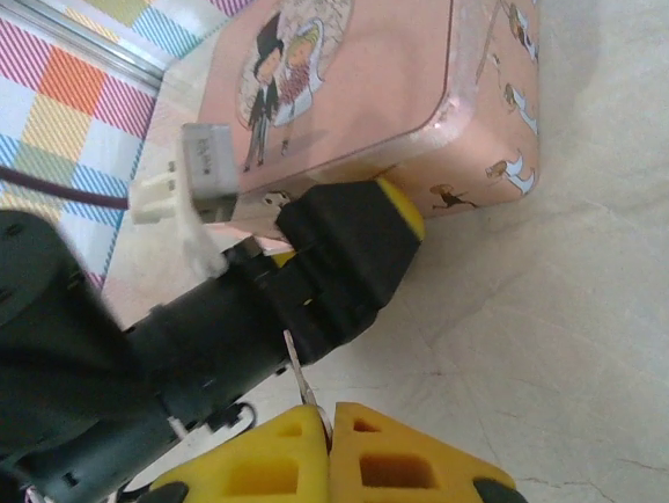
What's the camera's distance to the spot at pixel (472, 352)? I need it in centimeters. 23.7
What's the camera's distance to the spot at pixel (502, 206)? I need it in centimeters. 24.9
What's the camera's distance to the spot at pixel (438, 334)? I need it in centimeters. 25.5
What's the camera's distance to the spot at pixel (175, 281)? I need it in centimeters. 52.1
